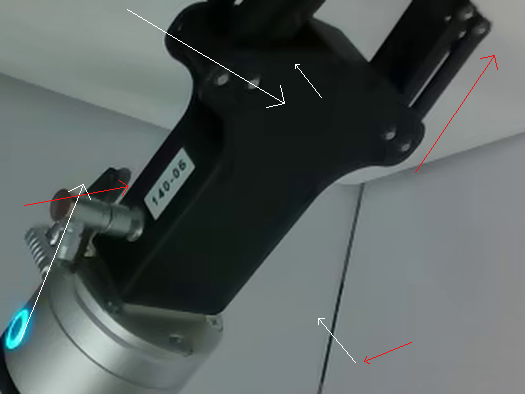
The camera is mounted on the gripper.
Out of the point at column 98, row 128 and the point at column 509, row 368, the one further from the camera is the point at column 98, row 128.
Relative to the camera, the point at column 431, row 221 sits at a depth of 0.768 m.
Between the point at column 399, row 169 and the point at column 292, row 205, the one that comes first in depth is the point at column 292, row 205.
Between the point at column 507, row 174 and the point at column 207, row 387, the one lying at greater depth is the point at column 207, row 387.
